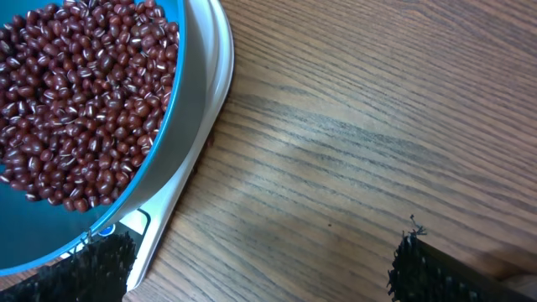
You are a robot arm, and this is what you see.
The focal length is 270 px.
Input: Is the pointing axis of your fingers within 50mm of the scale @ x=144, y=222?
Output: No
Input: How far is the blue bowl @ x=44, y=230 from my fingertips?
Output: About 118mm
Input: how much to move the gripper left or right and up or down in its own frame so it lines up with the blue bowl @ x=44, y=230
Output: Left 111mm, down 21mm
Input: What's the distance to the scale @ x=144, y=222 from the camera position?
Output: About 177mm
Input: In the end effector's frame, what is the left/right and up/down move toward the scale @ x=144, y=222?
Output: Left 80mm, down 45mm
